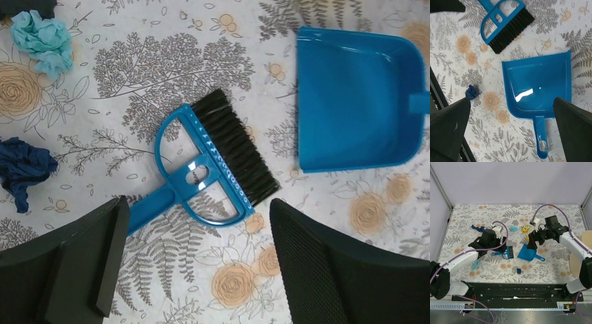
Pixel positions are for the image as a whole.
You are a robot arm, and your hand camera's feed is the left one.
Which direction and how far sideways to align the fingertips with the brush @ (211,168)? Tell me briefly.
Close to 1.0 cm to the right.
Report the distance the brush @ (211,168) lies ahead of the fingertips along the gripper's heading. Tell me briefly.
Something like 7.2 cm.
